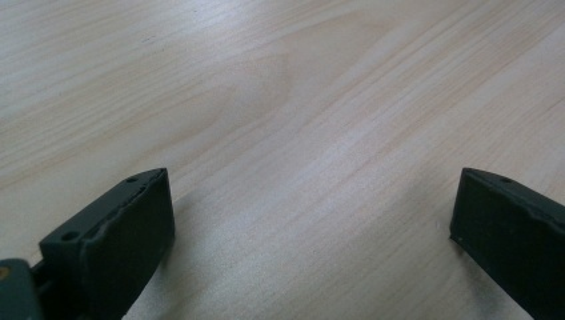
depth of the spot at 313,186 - 10.7 centimetres.
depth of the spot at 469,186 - 7.5 centimetres.
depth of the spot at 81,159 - 11.2 centimetres.
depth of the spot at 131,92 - 12.7 centimetres.
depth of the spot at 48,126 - 11.9 centimetres.
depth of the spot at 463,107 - 12.3 centimetres.
